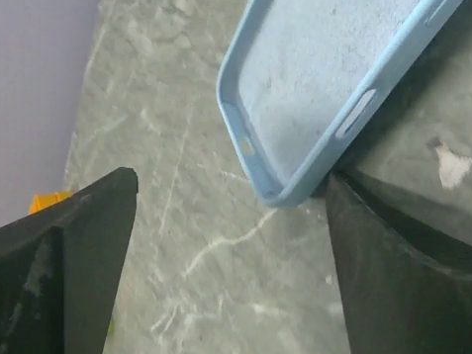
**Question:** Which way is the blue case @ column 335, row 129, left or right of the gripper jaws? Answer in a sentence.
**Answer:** With the gripper as reference, the blue case @ column 335, row 129 sits to the right.

